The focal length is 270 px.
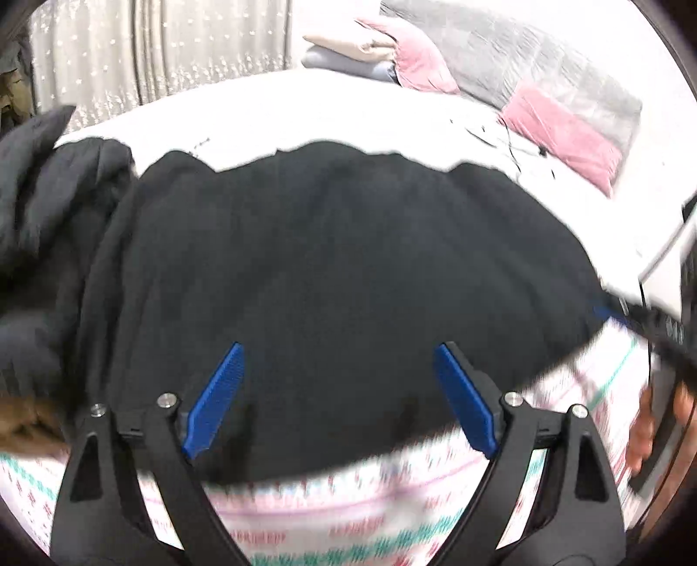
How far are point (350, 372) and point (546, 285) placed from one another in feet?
0.796

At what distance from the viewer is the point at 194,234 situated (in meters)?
0.213

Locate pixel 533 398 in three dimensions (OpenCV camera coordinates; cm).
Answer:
(17.0, 10.9, 16.7)

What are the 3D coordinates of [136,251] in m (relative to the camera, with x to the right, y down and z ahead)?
(-0.173, -0.019, 0.178)

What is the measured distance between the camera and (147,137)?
1.467 ft

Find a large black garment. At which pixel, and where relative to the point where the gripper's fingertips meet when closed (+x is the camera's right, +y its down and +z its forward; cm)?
(331, 261), offset (-0.6, -4.5, 9.4)

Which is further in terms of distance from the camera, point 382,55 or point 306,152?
point 382,55

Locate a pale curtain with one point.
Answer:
[153, 57]

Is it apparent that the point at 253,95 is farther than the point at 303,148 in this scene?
Yes

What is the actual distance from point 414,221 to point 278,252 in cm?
14.9

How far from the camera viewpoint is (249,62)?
5.075ft

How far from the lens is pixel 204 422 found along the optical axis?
0.065m

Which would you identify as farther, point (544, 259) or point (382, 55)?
point (382, 55)

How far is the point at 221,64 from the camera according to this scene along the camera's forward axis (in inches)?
54.57

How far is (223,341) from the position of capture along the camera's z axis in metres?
0.154

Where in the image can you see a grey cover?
(523,57)

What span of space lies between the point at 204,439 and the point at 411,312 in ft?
0.548

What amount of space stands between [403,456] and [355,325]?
4.05 inches

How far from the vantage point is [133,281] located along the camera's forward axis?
16.3 centimetres

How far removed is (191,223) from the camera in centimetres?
22.1
